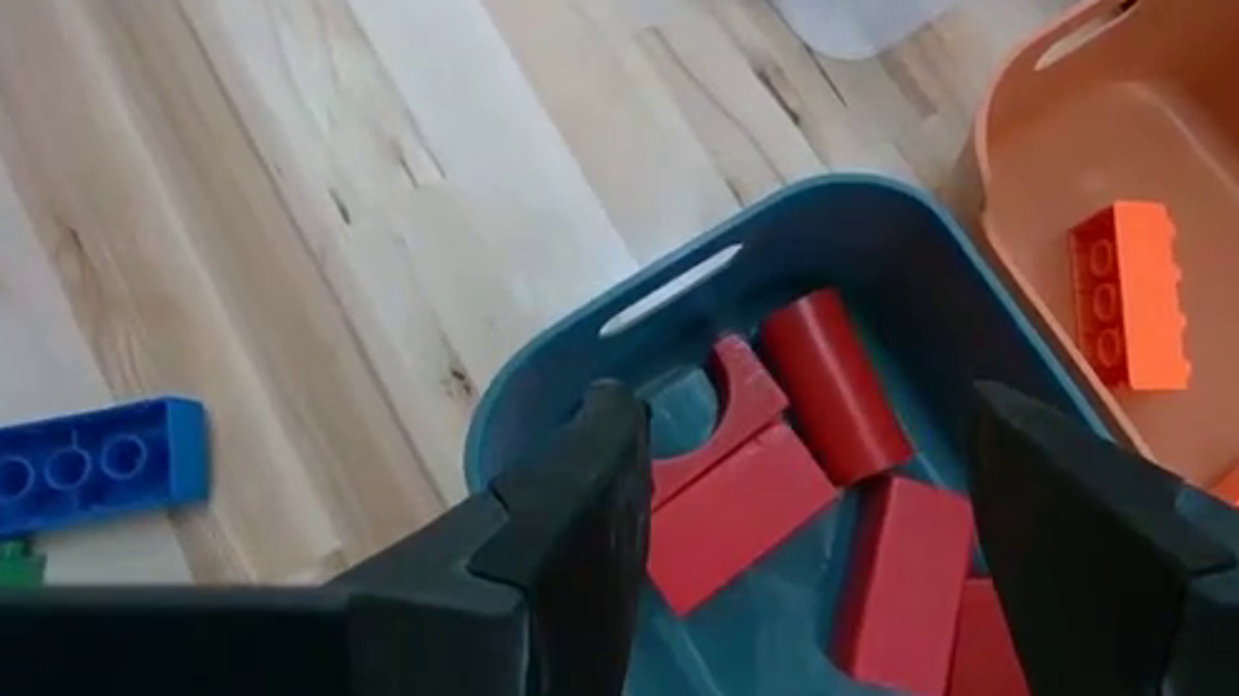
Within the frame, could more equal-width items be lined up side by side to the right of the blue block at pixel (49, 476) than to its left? yes
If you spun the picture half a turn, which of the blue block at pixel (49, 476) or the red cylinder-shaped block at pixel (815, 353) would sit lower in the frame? the red cylinder-shaped block
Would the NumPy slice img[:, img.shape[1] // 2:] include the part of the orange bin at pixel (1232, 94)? yes
